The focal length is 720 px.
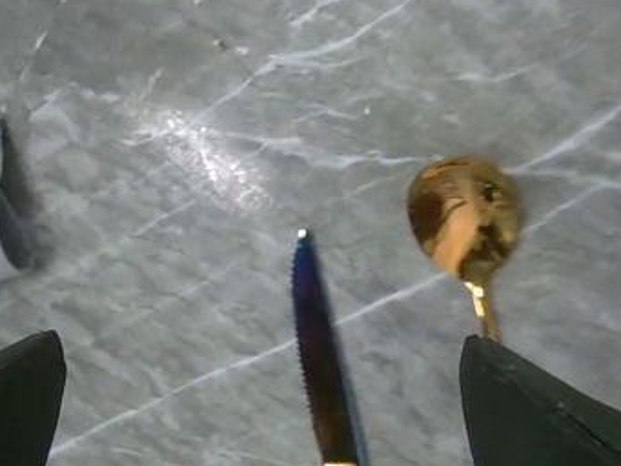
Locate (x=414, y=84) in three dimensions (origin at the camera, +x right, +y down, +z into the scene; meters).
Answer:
(0.039, -0.056, 0.277)

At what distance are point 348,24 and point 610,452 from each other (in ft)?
0.724

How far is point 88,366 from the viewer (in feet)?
1.131

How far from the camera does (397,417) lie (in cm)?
30.7

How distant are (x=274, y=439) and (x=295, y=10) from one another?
0.188 meters

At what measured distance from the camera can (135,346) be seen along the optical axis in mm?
335

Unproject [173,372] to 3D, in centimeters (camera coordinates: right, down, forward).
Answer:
(-6.4, 6.6, 33.3)

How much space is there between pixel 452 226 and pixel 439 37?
0.071 m

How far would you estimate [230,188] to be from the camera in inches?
12.03

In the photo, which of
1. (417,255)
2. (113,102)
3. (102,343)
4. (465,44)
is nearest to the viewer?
(465,44)

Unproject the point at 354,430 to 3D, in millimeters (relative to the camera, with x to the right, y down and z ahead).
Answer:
(19, 86, 310)

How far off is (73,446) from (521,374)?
11.76 inches

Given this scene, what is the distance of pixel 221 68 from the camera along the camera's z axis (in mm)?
295

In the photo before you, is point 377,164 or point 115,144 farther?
point 115,144

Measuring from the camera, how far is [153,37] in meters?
0.300

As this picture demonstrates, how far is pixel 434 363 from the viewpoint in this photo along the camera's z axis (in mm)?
298

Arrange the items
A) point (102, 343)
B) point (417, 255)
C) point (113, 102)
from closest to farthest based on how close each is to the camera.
1. point (417, 255)
2. point (113, 102)
3. point (102, 343)

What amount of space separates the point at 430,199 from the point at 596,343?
8.9 cm

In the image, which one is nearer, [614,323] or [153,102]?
[614,323]

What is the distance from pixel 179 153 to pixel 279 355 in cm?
9.9

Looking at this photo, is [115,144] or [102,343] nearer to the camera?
[115,144]

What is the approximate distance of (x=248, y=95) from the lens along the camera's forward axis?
11.62 inches

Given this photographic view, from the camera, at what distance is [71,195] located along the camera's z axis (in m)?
0.327
